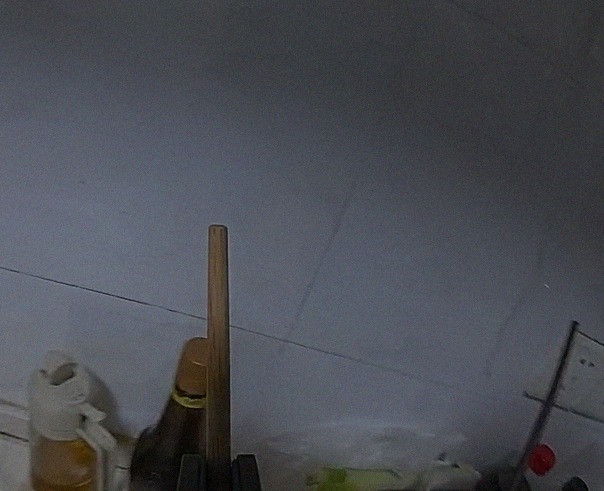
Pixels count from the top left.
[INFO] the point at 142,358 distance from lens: 0.39 m.
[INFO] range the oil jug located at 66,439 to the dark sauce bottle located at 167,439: 0.09 m.
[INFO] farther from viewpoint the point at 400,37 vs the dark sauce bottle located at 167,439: The dark sauce bottle located at 167,439.
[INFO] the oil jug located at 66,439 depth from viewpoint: 0.33 m.
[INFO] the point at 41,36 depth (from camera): 0.25 m.
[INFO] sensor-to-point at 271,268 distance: 0.35 m.
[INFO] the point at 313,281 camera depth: 0.36 m.
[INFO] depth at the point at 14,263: 0.33 m.
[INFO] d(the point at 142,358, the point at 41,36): 0.29 m.
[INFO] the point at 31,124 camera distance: 0.28 m.
